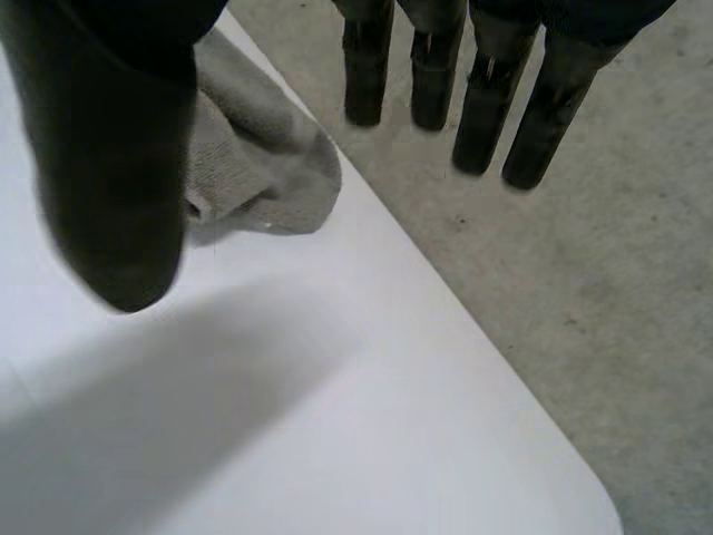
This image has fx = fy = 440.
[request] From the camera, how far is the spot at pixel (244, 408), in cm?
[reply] About 25.6 cm.
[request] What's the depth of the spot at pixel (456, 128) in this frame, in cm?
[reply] About 62.0 cm.
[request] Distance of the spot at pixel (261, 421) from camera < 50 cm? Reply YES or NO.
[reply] YES.
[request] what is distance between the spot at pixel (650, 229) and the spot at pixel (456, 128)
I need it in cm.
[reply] About 27.9 cm.
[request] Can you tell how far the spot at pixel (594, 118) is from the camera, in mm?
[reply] About 546 mm.
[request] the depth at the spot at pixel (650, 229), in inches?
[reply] About 21.3 in.
